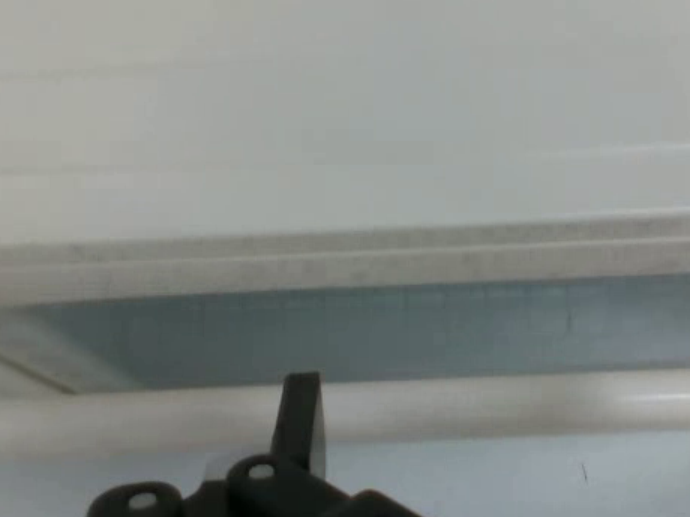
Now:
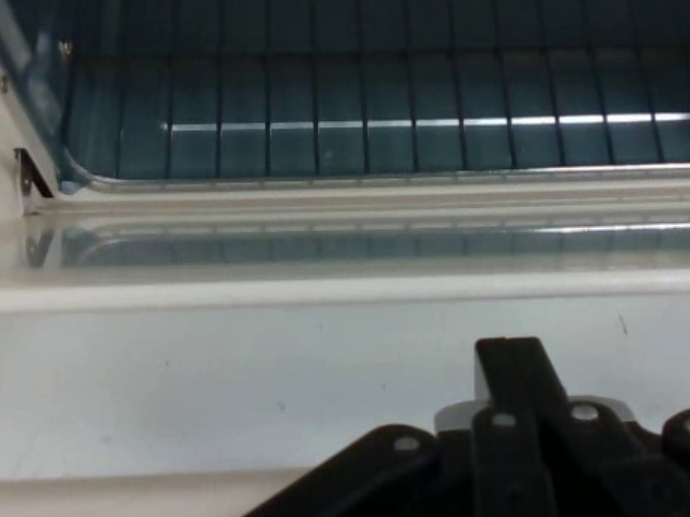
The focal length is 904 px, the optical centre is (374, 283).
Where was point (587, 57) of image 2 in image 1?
hidden
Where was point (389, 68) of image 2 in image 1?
hidden
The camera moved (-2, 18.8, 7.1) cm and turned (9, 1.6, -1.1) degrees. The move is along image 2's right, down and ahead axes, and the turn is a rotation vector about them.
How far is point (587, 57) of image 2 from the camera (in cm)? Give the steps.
Same point in image 1: hidden, so can't triangulate
Depth by eye: about 50.2 cm
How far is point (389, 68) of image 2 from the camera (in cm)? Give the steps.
Same point in image 1: hidden, so can't triangulate
Depth by eye: about 50.0 cm
